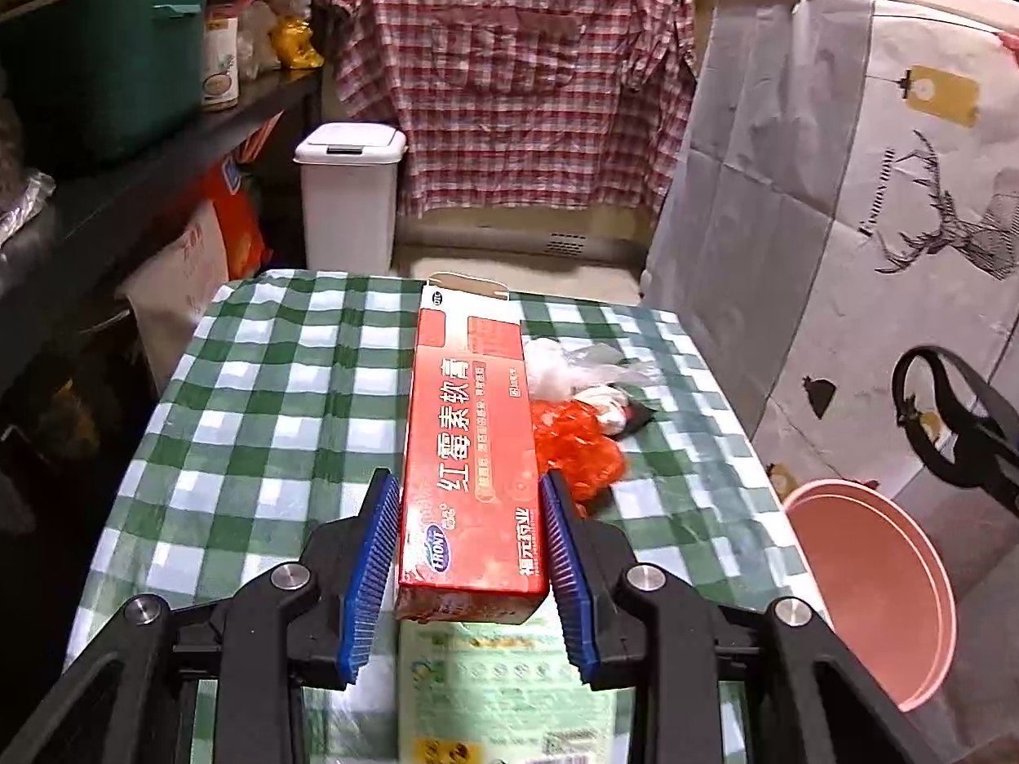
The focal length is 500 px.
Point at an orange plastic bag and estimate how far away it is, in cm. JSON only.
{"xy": [572, 445], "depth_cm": 27.0}
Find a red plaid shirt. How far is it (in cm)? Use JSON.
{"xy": [549, 91], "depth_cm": 98.6}
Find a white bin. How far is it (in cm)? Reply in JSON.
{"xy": [349, 162], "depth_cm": 81.6}
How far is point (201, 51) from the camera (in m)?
0.42
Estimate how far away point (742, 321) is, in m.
0.79
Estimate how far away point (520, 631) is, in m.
0.20
